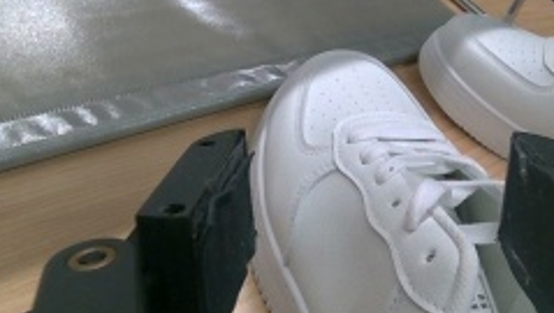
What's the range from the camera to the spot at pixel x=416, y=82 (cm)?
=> 37.6 centimetres
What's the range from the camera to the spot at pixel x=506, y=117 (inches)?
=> 12.7 inches
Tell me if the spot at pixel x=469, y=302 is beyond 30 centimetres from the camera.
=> No
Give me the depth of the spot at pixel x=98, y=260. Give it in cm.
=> 7.9 centimetres
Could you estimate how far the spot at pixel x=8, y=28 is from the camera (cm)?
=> 31.2 centimetres
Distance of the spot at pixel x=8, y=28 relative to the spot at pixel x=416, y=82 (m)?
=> 0.265 metres
